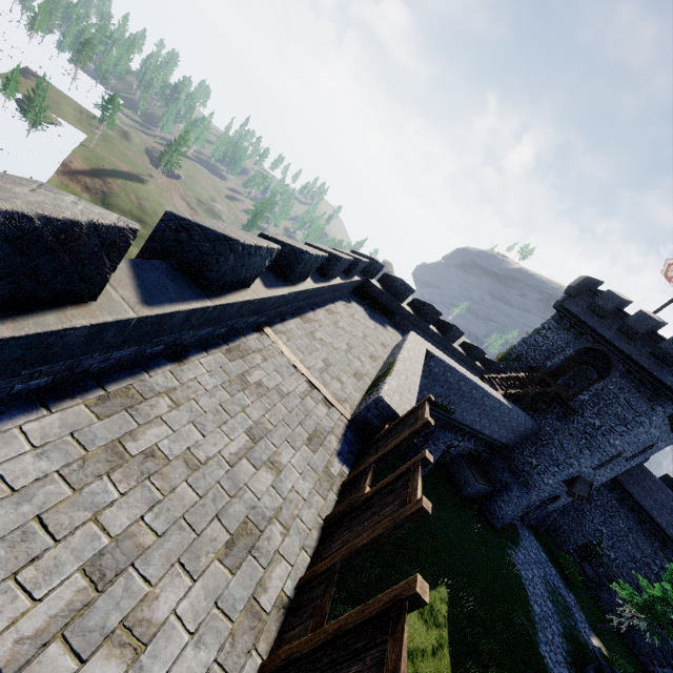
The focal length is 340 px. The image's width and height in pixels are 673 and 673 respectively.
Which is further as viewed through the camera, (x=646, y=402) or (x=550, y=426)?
(x=550, y=426)

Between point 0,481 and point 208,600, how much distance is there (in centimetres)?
213

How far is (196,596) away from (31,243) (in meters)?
3.39

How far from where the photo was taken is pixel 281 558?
4.14 m

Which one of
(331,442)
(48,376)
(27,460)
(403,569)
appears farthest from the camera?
(403,569)

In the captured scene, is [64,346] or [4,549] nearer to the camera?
[4,549]

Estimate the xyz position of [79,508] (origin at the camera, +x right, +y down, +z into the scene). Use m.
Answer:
(-2.34, 1.57, 3.06)

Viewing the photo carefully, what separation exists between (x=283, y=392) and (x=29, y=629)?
4.51 m

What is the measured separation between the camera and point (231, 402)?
541 cm

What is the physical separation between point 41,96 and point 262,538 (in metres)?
78.2

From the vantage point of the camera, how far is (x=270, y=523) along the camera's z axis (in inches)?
173

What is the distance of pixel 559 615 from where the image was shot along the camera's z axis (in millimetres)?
21391

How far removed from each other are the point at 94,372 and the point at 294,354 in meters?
4.45

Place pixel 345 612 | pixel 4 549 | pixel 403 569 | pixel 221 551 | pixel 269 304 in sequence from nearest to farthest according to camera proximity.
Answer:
pixel 4 549 → pixel 221 551 → pixel 269 304 → pixel 345 612 → pixel 403 569

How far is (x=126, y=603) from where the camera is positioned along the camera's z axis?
2.84m

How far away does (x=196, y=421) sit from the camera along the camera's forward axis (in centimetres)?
466

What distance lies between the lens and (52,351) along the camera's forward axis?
3117 mm

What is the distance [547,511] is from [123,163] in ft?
316

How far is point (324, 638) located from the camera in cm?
278

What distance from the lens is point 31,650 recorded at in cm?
234

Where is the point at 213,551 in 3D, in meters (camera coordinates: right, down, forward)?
(-1.32, 2.33, 3.64)

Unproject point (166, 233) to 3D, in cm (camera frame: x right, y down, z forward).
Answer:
(-254, -153, 503)
